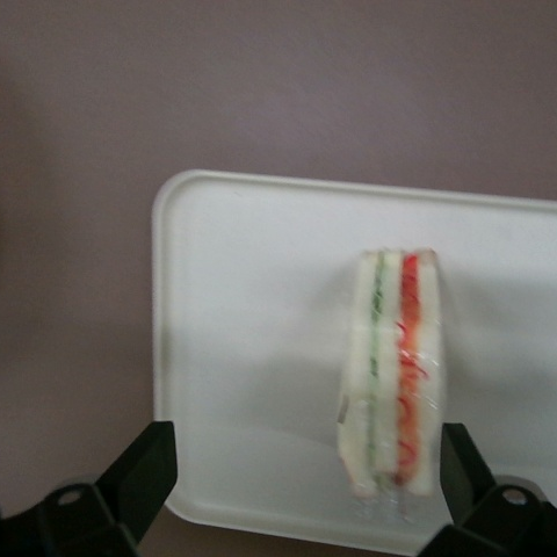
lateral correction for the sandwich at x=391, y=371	3.8 centimetres to the right
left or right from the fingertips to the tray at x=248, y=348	left
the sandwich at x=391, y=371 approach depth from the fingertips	8.1 centimetres
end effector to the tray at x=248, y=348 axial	15.8 centimetres
